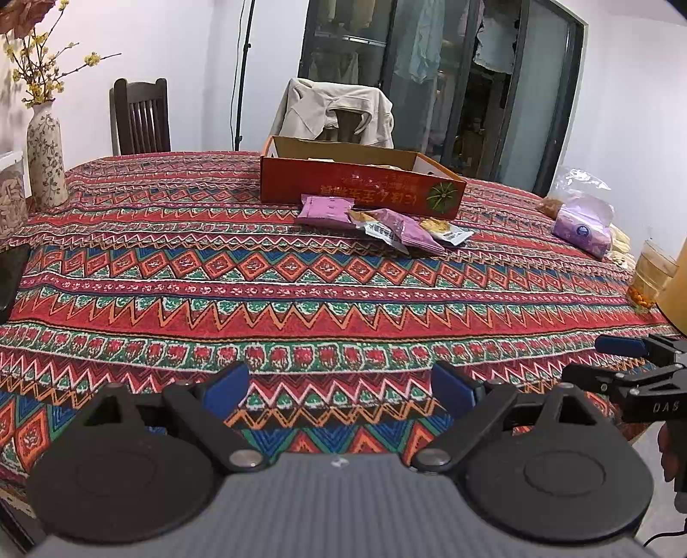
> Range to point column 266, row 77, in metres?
approximately 1.642 metres
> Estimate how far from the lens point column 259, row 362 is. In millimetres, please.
approximately 210 millimetres
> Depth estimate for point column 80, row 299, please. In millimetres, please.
approximately 221 millimetres
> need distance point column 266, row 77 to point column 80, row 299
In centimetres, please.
approximately 194.3 centimetres
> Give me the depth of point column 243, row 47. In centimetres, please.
approximately 134.0 centimetres
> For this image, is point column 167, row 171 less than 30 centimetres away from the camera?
no
